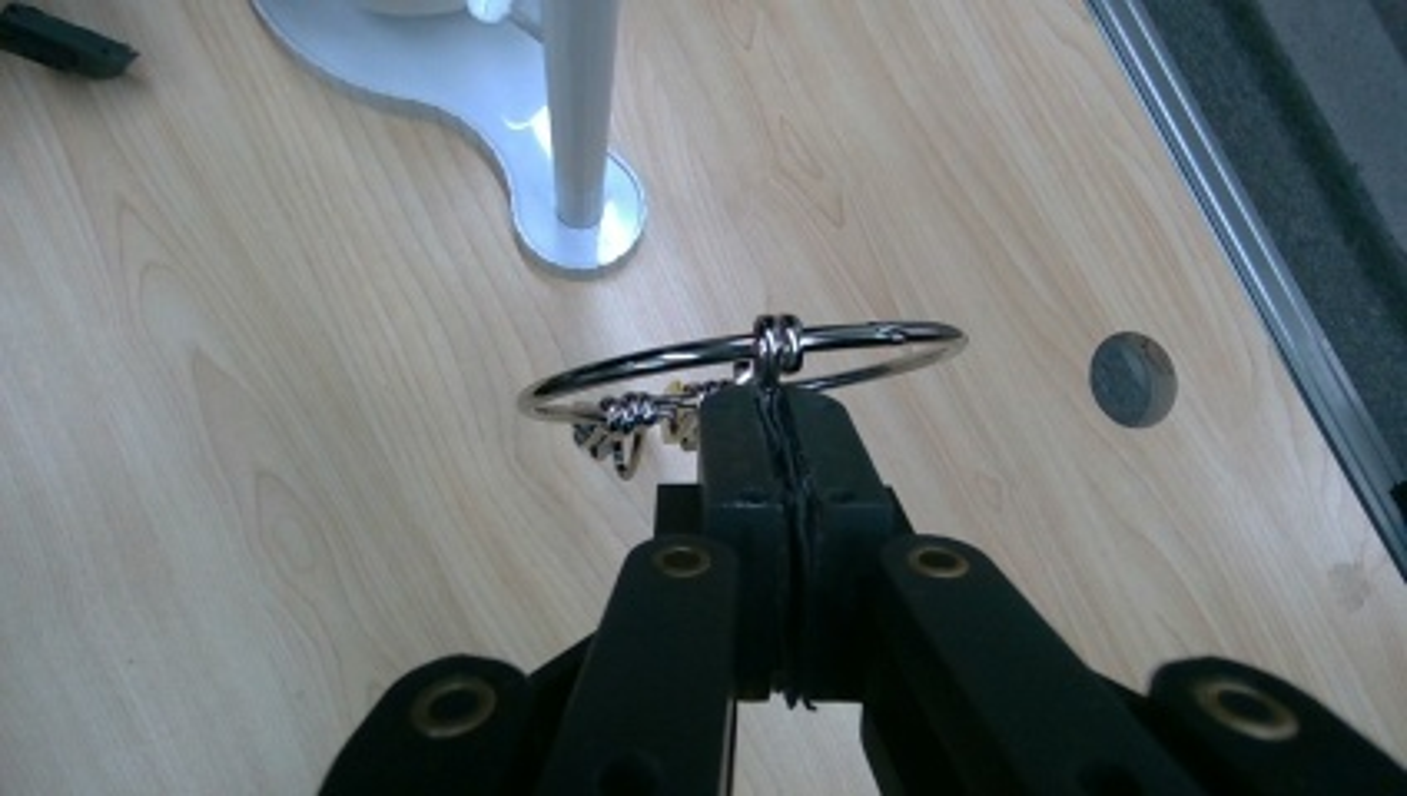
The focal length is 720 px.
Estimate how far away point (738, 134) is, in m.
0.343
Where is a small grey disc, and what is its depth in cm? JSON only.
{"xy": [1136, 376], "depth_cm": 37.0}
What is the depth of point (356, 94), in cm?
31.1
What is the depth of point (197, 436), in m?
0.288
